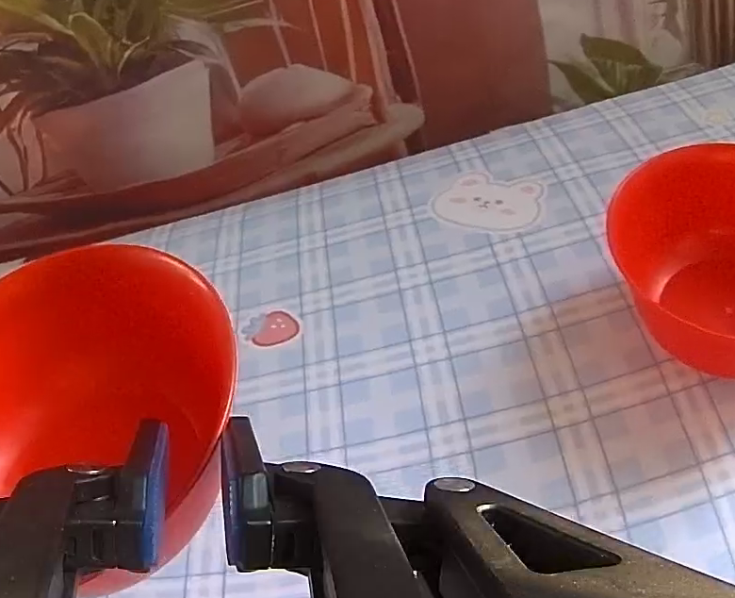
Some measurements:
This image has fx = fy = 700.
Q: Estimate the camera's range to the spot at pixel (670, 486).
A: around 9.8 inches
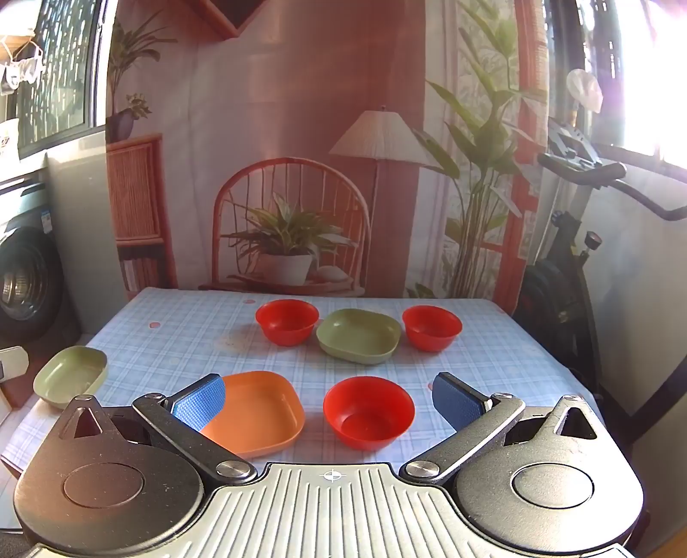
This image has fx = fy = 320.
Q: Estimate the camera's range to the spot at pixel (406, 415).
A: around 15.5 inches
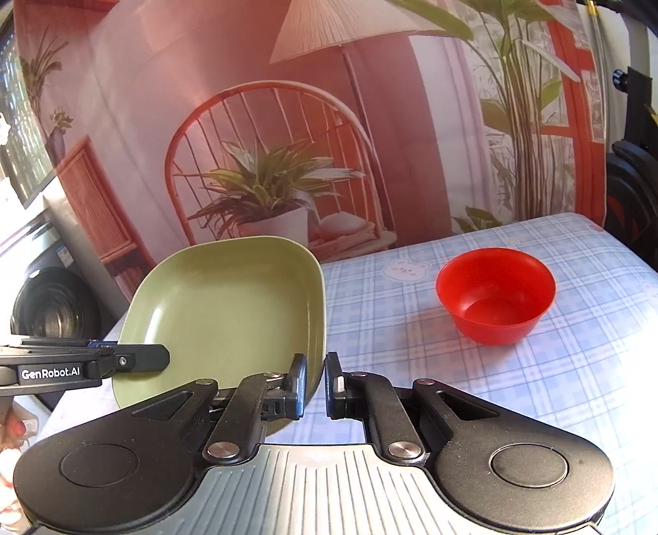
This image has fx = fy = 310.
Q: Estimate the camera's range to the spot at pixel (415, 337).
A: around 11.9 inches
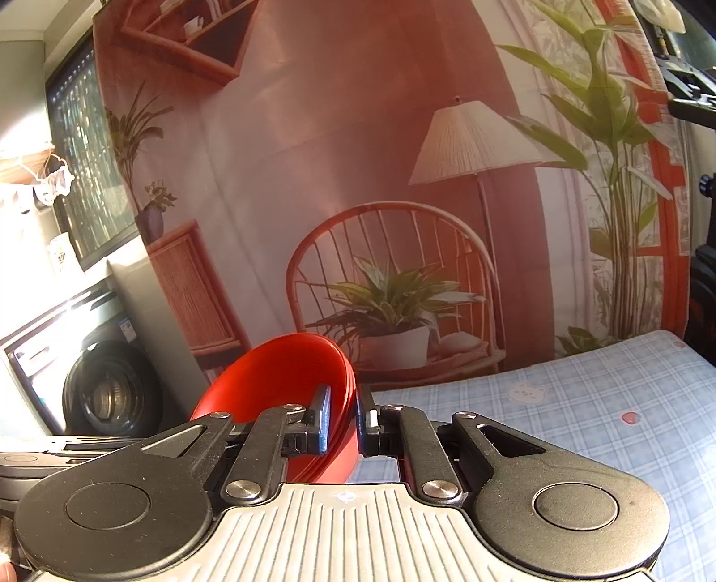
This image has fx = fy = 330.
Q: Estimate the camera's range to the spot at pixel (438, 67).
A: around 17.0 inches
